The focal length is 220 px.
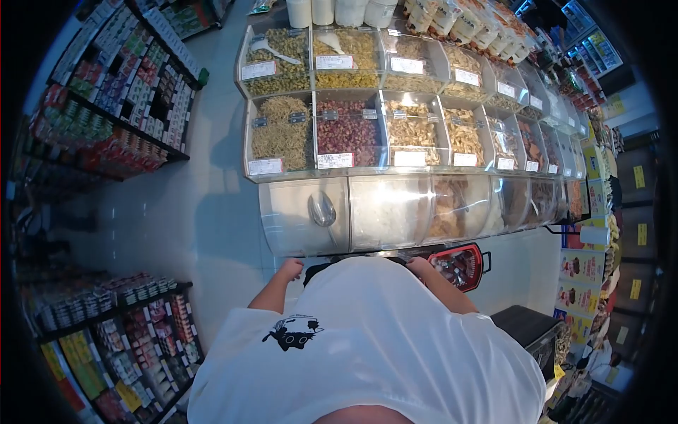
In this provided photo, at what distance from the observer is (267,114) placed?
57.3 centimetres

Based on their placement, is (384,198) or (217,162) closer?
(384,198)

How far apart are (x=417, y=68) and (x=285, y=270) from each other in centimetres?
70.7

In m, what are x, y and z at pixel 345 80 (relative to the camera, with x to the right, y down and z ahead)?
(0.019, -0.376, 0.521)

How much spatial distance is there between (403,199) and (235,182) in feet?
4.51

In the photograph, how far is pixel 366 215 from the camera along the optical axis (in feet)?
2.77

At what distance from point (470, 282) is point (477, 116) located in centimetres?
116.1

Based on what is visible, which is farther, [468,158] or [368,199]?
[368,199]

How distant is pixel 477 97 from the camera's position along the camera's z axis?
1.807 feet

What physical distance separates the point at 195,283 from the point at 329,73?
5.761 feet

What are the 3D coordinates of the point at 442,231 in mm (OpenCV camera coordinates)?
(488, 75, 934)

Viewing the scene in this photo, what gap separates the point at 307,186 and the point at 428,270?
0.55 metres

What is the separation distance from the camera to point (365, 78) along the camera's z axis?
0.51 meters

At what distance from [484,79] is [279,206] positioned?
0.94 meters

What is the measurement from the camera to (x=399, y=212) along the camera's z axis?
0.85 m

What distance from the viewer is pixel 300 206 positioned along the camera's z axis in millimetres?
881

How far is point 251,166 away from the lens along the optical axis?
54.5 centimetres

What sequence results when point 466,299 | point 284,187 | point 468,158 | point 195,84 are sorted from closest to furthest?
1. point 466,299
2. point 468,158
3. point 284,187
4. point 195,84

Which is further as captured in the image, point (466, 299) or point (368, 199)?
point (368, 199)

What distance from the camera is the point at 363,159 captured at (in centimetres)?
59.7

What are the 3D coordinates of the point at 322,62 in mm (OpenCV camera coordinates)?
(-39, -390, 451)

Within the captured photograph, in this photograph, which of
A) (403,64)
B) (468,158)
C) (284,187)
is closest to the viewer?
(403,64)

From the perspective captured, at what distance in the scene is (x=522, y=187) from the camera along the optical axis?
909 mm
